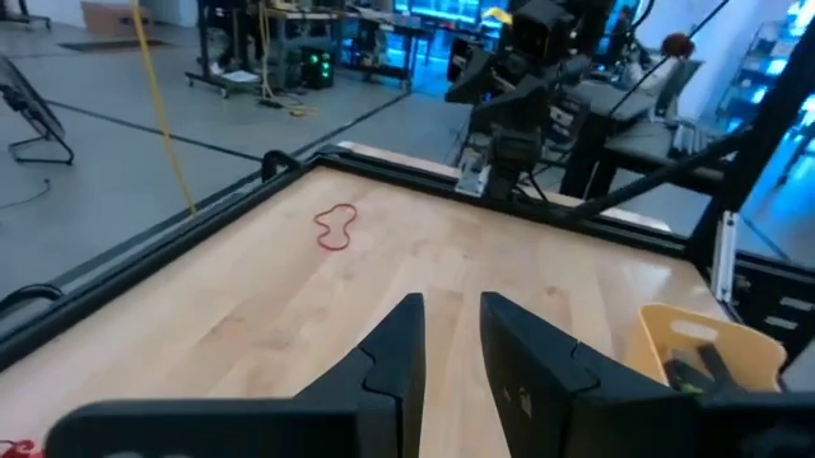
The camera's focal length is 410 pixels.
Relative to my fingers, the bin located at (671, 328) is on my right.
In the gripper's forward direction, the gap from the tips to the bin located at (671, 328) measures eleven inches.
